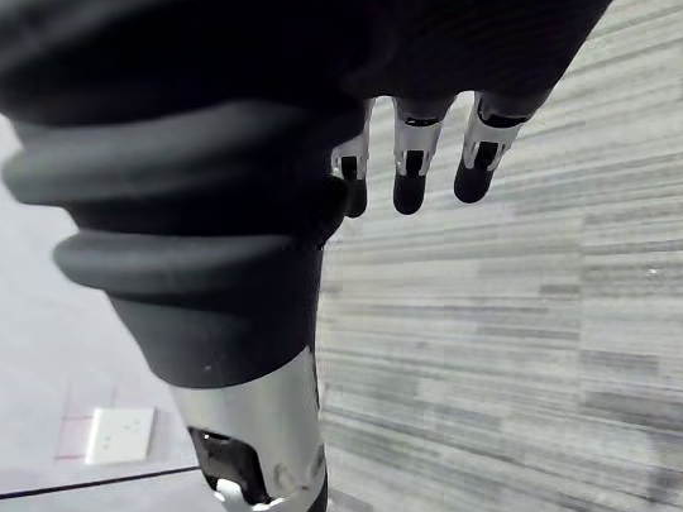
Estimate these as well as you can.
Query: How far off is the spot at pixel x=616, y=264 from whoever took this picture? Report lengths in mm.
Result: Roughly 520 millimetres from the viewpoint.
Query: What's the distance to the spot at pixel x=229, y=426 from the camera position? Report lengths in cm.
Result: Around 6.1 centimetres.
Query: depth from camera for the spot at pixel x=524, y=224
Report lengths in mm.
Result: The depth is 623 millimetres.
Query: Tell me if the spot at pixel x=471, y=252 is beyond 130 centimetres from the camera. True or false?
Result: False.
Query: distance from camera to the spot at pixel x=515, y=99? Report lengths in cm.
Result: The camera is 8.7 centimetres from the spot at pixel x=515, y=99.
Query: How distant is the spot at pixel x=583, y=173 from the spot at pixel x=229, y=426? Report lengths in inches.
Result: roughly 26.4 inches
